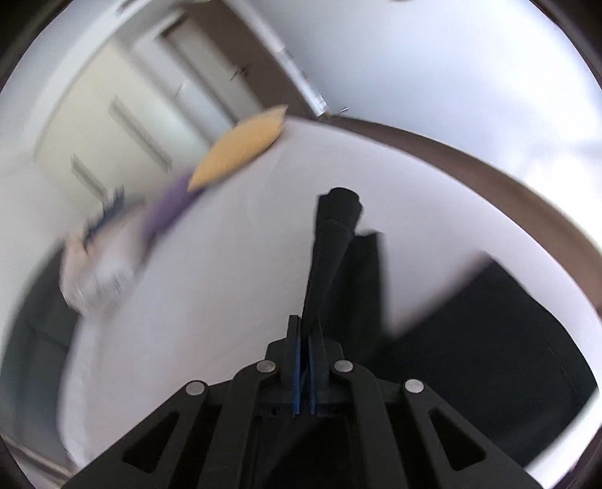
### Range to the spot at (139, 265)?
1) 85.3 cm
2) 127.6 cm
1

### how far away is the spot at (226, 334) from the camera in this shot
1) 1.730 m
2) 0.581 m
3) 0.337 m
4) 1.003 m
3

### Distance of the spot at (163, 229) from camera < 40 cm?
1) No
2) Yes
1

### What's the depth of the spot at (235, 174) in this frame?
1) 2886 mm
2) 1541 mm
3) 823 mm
3

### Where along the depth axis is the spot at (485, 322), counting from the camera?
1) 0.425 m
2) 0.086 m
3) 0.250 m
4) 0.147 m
4

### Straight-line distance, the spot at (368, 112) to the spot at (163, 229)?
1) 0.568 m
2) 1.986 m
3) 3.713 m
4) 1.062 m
2

